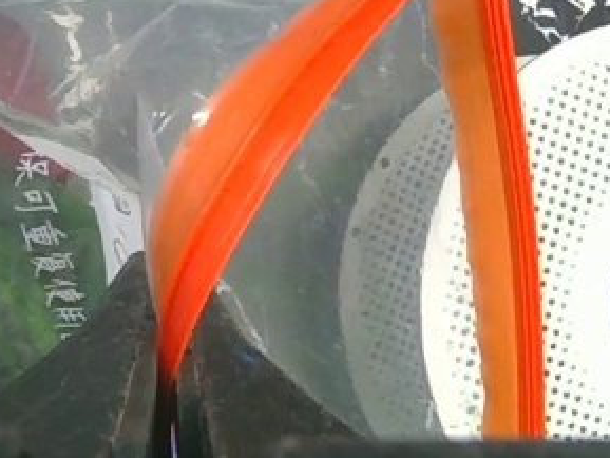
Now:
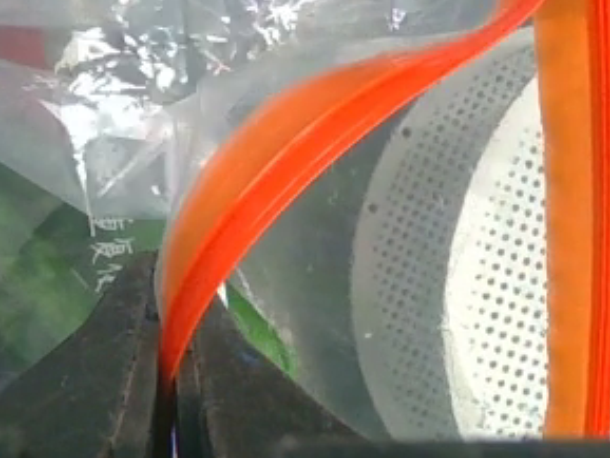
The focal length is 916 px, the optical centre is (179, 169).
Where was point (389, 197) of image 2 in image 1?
[371, 220]
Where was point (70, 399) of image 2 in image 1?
on the gripper
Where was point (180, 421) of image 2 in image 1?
on the gripper
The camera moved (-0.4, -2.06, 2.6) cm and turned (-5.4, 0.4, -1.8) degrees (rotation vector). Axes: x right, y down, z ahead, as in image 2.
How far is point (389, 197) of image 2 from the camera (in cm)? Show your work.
In image 1: (371, 220)
Lens distortion: small
Corrected for the turn = (371, 220) rotated by (5.4, -0.4, 1.8) degrees = (364, 139)
Disparity in y = 139 − 197 = -58 px
Pixels from centre = 139 − 169 = -30 px
Depth = (focal length × move down − pixels from centre × move ahead) ÷ disparity = (916 × (-2.06) − (-30) × 2.6) ÷ (-58) = (-1886.96 − (-78)) ÷ (-58) = -1808.96 ÷ (-58) = 31.2 cm
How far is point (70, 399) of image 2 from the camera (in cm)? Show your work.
In image 1: it moves with the camera, so can't triangulate
Depth ≈ 8.6 cm
